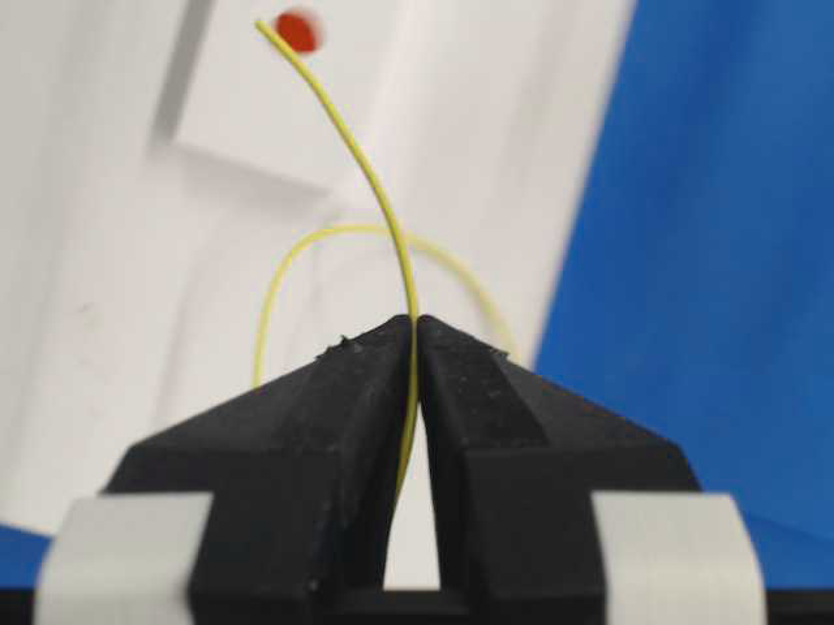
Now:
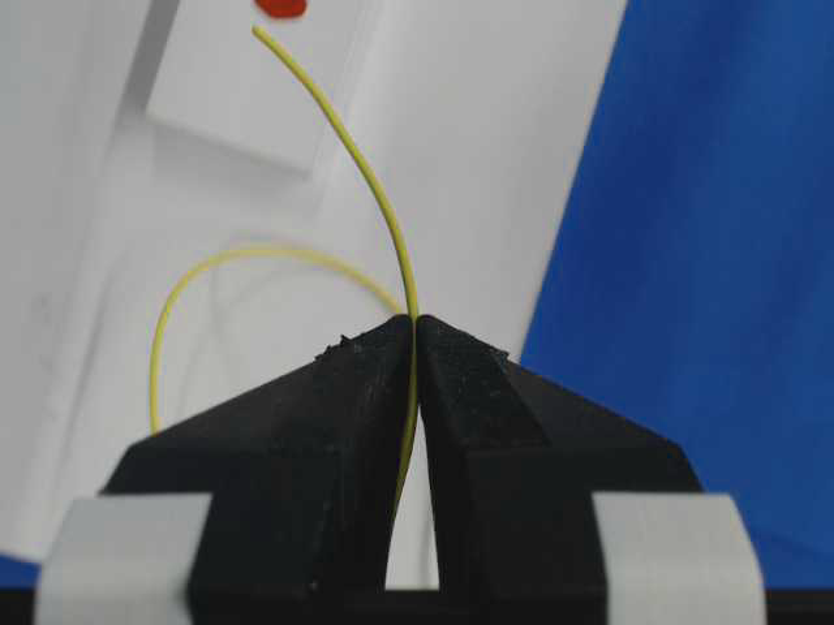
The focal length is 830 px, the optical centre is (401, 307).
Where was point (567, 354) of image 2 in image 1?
[578, 356]
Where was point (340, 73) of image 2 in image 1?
[361, 92]
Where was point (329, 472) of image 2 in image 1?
on the gripper
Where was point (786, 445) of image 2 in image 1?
[789, 443]
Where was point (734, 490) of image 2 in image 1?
[736, 488]
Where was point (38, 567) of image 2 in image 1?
hidden
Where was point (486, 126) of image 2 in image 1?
[501, 139]
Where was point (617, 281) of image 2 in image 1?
[626, 287]
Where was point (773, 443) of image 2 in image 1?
[777, 441]
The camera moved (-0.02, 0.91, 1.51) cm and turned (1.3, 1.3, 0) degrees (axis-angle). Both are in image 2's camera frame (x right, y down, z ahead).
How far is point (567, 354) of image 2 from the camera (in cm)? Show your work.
In image 1: (578, 356)
Lens distortion: small
With the camera's turn undone = (578, 356) rotated by (-1.3, -1.3, 0) degrees = (559, 375)
Parallax in y = 375 - 354 = 21 px
Pixels from centre = 375 - 307 = 68 px
Depth = (focal length * move down - pixels from centre * move ahead) / parallax = (830 * 0.91 - 68 * 1.51) / 21 = (755.3 - 102.68) / 21 = 652.62 / 21 = 31.1 cm
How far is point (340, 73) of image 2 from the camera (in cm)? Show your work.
In image 1: (361, 92)
Lens distortion: small
With the camera's turn undone = (361, 92) rotated by (-1.3, -1.3, 0) degrees = (342, 112)
Parallax in y = 112 - 73 = 39 px
Pixels from centre = 112 - 307 = -195 px
Depth = (focal length * move down - pixels from centre * move ahead) / parallax = (830 * 0.91 - (-195) * 1.51) / 39 = (755.3 - (-294.45)) / 39 = 1049.75 / 39 = 26.9 cm
